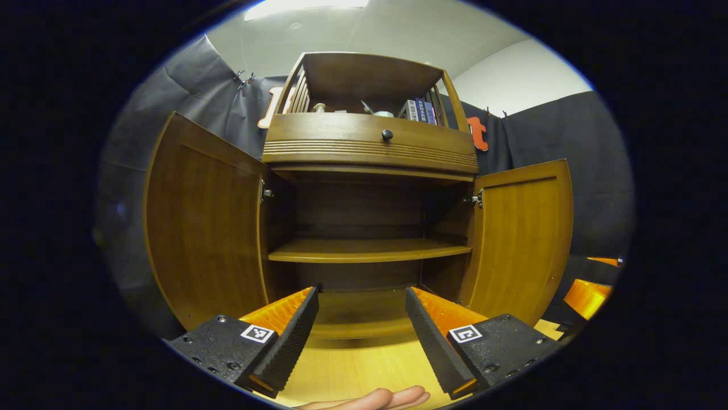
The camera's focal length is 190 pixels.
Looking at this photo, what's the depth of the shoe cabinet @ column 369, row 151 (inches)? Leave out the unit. 14.9
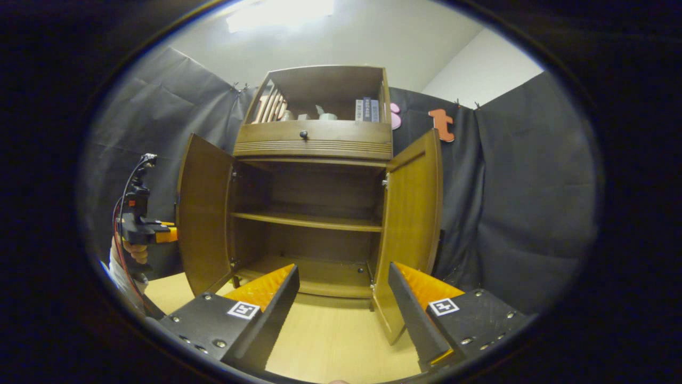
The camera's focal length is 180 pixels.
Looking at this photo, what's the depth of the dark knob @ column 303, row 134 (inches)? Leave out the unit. 19.9
